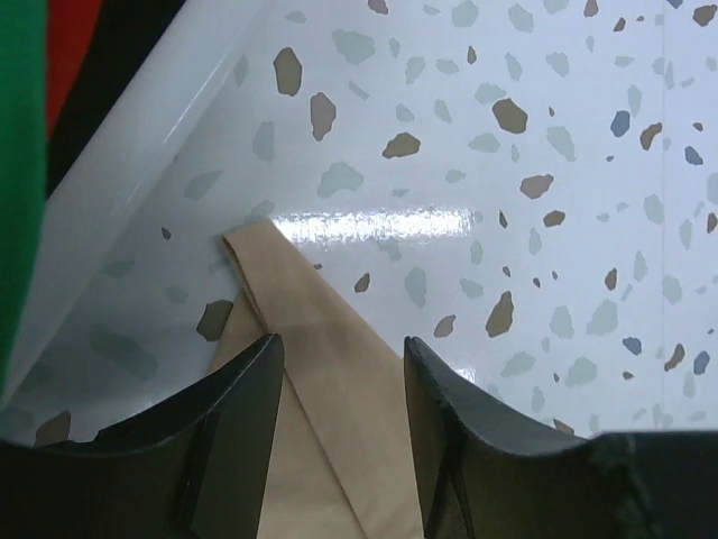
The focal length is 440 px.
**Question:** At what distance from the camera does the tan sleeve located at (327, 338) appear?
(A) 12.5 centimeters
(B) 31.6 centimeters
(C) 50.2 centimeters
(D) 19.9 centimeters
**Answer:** (D)

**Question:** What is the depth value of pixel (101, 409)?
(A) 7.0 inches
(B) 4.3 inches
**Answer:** (A)

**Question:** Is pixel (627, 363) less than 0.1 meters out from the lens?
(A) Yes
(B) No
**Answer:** (B)

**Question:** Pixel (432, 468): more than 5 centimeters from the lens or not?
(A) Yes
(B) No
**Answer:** (A)

